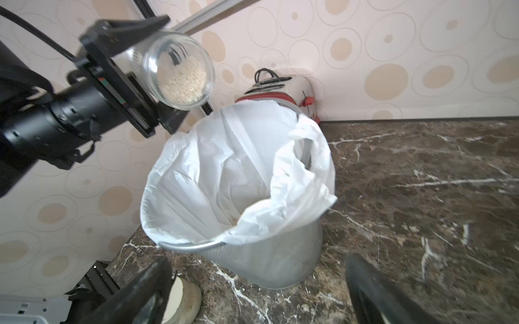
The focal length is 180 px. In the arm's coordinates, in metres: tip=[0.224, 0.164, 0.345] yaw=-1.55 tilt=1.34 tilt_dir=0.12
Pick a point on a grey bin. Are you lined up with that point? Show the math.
Grey bin: at (266, 266)
Spot straight below the gripper: below the image
Error right in the image ≈ -0.068 m
Error up in the image ≈ 0.078 m
Image right, in the arm's axes = (cos(yaw), sin(yaw)) = (cos(-1.55), sin(-1.55)) = (0.021, -1.000)
Image up, in the arm's axes = (-sin(yaw), cos(yaw)) = (1.000, 0.021)
Move = error right × image right + error up × image up = -0.068 × (0.021, -1.000) + 0.078 × (1.000, 0.021) = (0.077, 0.070) m
Target = tip + move = (0.224, 0.164) + (0.077, 0.070) = (0.301, 0.234) m
Length of the move = √(0.077² + 0.070²) = 0.104 m
Lined up (within 0.02 m)? 0.104 ≥ 0.02, so no
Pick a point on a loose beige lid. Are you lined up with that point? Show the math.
Loose beige lid: at (180, 297)
Spot straight below the gripper: below the image
Error right in the image ≈ -0.276 m
Error up in the image ≈ 0.070 m
Image right, in the arm's axes = (cos(yaw), sin(yaw)) = (cos(-1.55), sin(-1.55)) = (0.021, -1.000)
Image up, in the arm's axes = (-sin(yaw), cos(yaw)) = (1.000, 0.021)
Move = error right × image right + error up × image up = -0.276 × (0.021, -1.000) + 0.070 × (1.000, 0.021) = (0.064, 0.277) m
Target = tip + move = (0.224, 0.164) + (0.064, 0.277) = (0.288, 0.441) m
Length of the move = √(0.064² + 0.277²) = 0.284 m
Lined up (within 0.02 m)? 0.284 ≥ 0.02, so no
